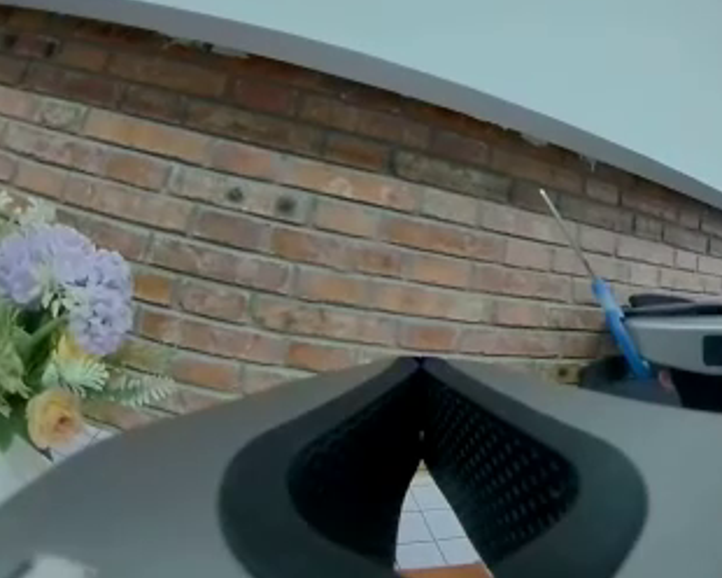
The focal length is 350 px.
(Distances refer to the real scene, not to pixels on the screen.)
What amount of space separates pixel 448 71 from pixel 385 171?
0.20 metres

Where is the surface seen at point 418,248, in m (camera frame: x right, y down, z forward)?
(0.099, -0.069, 0.613)

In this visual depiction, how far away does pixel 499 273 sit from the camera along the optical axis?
64.4 cm

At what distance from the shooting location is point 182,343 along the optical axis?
0.58 m

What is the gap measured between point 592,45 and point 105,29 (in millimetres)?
931

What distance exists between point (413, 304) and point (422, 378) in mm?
519

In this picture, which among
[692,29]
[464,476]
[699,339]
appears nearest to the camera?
[464,476]

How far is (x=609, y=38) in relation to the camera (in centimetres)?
46.3

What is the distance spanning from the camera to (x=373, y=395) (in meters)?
0.10

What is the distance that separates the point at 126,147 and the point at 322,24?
38.9cm

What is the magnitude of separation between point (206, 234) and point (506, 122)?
548 mm

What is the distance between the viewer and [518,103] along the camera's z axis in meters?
0.46

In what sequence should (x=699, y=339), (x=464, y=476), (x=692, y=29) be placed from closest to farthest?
(x=464, y=476) → (x=699, y=339) → (x=692, y=29)

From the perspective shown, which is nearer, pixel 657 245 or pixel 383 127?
pixel 383 127

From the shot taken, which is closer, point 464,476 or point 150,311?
point 464,476

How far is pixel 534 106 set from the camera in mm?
460

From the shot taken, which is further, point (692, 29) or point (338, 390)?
point (692, 29)

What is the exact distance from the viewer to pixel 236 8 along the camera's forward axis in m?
0.38

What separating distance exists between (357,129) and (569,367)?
2.164ft

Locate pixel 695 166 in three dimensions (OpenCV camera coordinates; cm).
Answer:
(74.0, -22.4, 54.0)

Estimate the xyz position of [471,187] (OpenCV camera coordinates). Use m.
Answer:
(0.204, -0.183, 0.609)

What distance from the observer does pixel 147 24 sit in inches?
16.68

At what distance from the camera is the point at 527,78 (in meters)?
0.45
